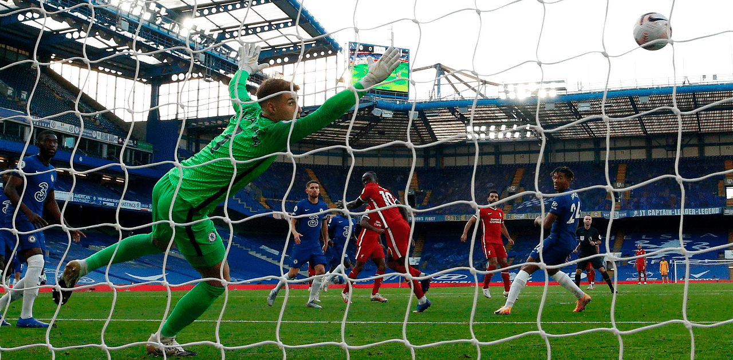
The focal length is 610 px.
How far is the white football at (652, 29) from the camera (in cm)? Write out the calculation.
Opposite edges: (633, 31), (672, 31)
Actual size ≈ 29.9 cm
Apparent size = 672 - 633 = 39 px
Depth = focal length × actual size / apparent size = 610 × 29.9 / 39 = 467.7 cm
